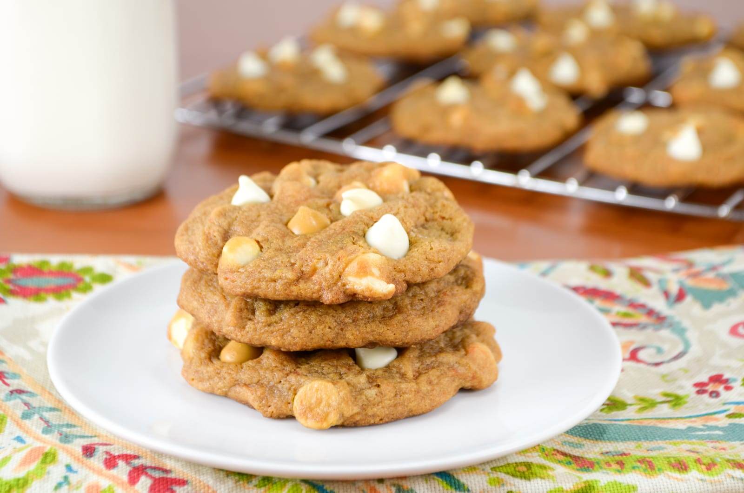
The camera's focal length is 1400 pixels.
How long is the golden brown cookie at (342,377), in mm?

86

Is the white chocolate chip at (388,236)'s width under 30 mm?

yep

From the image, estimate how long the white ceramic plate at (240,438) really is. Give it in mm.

155

